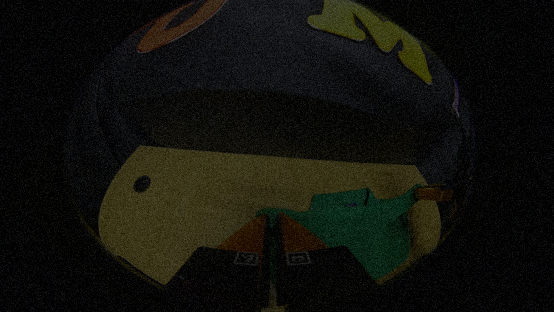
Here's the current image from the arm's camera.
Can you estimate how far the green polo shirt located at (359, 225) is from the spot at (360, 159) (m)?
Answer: Around 0.218m
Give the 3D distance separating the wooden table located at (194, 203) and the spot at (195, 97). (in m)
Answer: Around 0.225m
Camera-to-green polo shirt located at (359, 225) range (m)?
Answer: Around 0.190m
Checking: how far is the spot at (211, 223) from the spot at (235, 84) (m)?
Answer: Around 0.269m
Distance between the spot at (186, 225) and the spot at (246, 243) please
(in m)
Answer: Around 0.182m
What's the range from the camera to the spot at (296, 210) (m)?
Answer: Around 0.236m
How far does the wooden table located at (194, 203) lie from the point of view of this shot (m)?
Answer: Around 0.221m
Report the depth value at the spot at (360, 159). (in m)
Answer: Around 0.338m
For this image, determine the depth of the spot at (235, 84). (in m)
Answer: Around 0.183m
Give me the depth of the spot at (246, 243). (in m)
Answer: Around 0.086m
